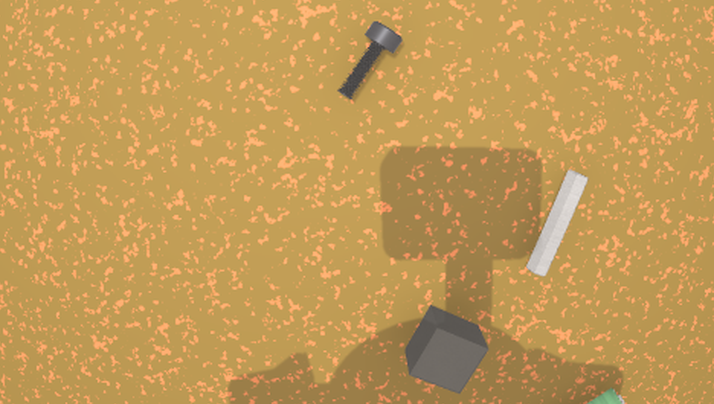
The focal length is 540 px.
Pixel column 319, row 267 and the bolt at pixel column 371, row 55: which one is nearer to the camera?
the bolt at pixel column 371, row 55
I want to know how far the cube at pixel column 446, row 349 is from the camera. Use mm.
approximately 184 mm
Estimate how far pixel column 60, row 304 lies from the bolt at pixel column 371, row 55 in the physical scene. Use mm.
approximately 160 mm
